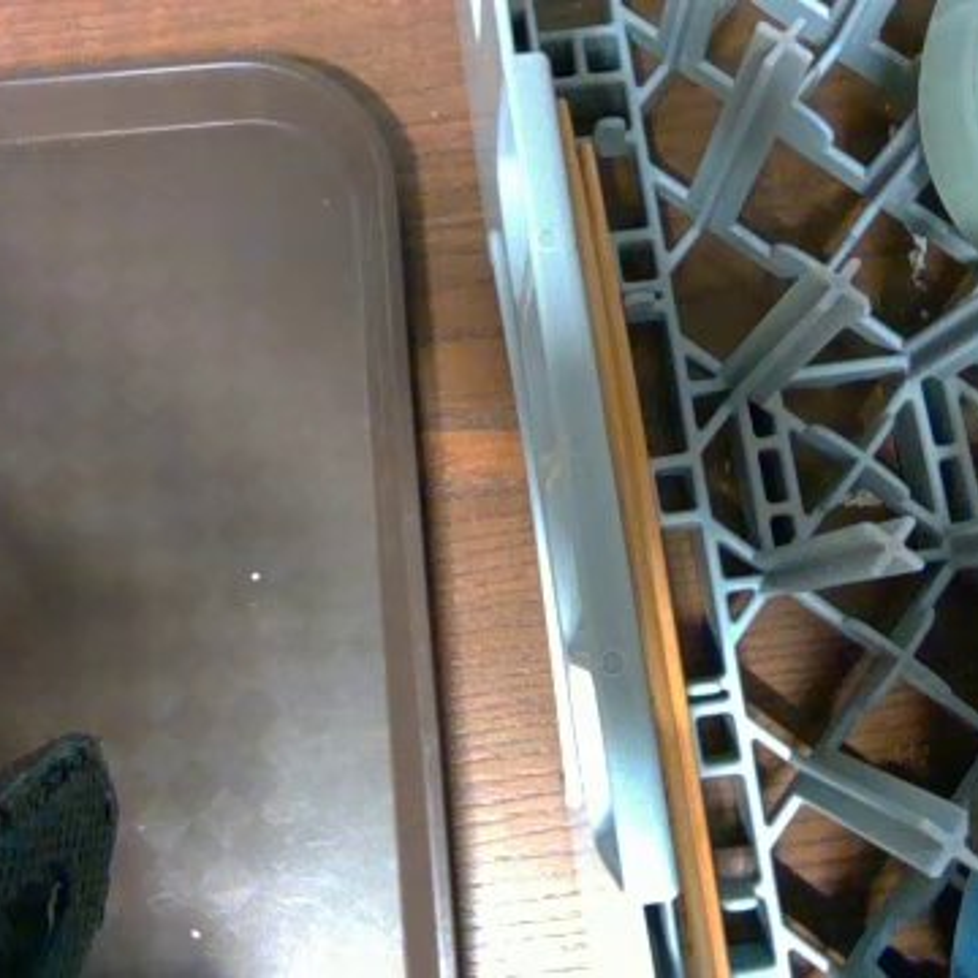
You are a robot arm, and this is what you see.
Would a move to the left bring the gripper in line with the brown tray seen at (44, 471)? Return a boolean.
true
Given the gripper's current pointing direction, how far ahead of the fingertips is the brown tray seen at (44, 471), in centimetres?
16.4
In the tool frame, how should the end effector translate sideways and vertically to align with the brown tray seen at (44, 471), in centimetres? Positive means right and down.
[-14.4, 3.3]
